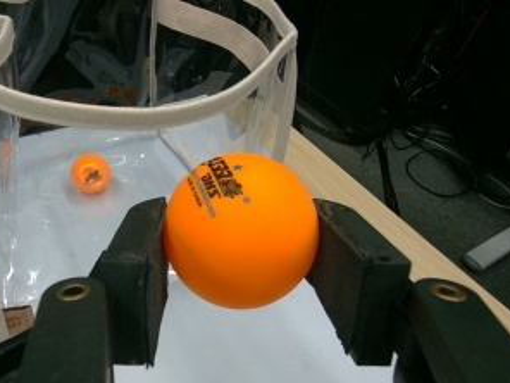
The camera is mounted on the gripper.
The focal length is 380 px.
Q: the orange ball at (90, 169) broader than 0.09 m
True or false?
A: False
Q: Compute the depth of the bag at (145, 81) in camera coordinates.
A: I'd estimate 0.426 m.
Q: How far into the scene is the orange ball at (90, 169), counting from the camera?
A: The depth is 0.381 m.
